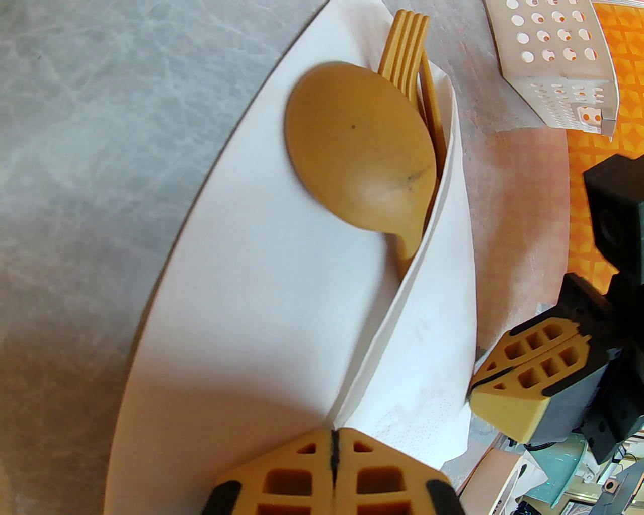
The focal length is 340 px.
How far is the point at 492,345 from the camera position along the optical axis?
0.194 meters

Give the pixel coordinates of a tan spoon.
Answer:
[357, 151]

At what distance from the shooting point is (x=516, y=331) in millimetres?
151

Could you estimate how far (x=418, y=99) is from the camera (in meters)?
0.091

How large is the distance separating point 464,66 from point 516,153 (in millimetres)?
94

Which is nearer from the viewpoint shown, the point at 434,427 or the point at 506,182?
the point at 434,427

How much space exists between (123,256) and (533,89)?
0.251 meters

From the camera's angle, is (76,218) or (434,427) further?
(434,427)

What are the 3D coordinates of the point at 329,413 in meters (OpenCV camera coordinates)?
(0.002, 0.042, 0.091)

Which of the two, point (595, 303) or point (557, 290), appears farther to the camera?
point (557, 290)

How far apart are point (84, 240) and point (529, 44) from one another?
24.0 centimetres

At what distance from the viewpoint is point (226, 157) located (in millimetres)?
62

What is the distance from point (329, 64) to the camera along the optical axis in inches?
2.96

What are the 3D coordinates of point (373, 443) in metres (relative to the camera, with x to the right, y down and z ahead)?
(0.013, 0.045, 0.076)

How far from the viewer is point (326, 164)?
0.069 meters

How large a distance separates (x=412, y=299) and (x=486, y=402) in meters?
0.078

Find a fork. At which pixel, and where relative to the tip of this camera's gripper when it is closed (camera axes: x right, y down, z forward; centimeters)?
(405, 50), offset (2.9, -10.8, -1.2)

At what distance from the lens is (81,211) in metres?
0.044

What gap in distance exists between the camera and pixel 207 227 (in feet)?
0.201
